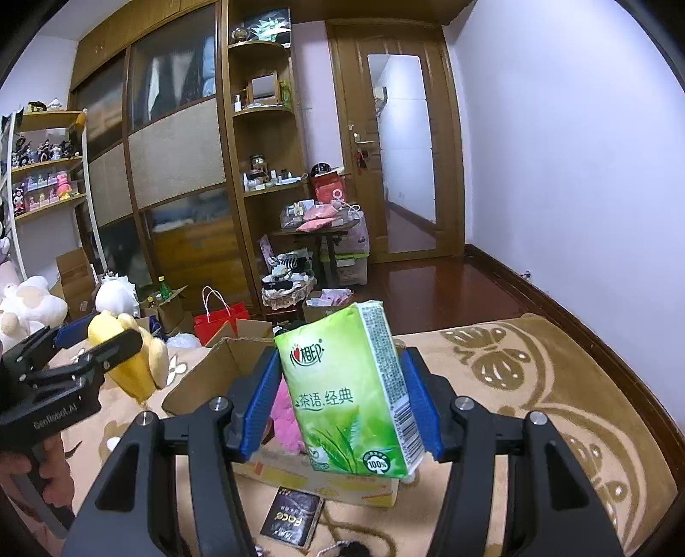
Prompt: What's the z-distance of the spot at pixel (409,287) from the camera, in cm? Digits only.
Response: 167.6

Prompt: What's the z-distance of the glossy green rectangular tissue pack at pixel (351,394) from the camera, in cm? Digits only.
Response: 9.4

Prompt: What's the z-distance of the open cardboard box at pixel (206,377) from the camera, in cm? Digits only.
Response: 29.0

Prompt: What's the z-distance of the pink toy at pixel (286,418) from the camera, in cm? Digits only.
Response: 26.4

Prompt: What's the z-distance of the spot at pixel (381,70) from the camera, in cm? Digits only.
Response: 147.4

